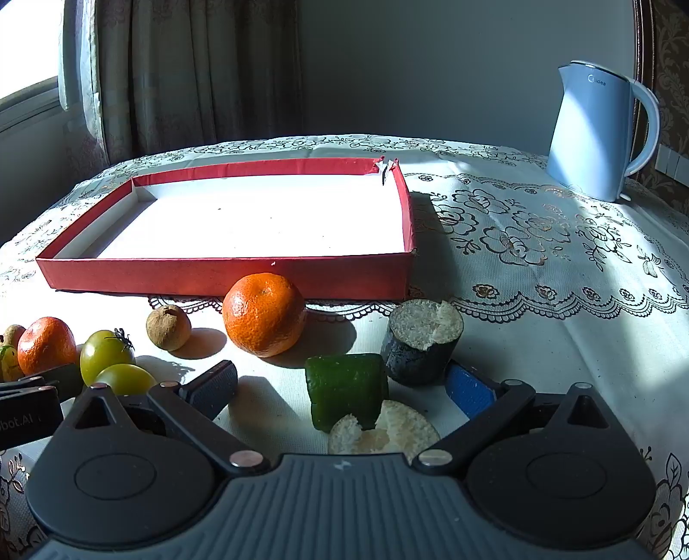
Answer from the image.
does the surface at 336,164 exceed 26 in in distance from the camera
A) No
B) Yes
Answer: A)
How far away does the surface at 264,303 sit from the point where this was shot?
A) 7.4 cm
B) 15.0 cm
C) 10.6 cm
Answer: B)
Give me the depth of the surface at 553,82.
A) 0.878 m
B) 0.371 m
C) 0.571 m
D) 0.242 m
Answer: A)
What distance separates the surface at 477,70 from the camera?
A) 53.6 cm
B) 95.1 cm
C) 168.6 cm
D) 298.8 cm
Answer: B)
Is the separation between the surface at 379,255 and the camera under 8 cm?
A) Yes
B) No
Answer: B)
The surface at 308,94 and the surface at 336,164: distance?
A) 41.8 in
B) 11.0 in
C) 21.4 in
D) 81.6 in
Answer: A)
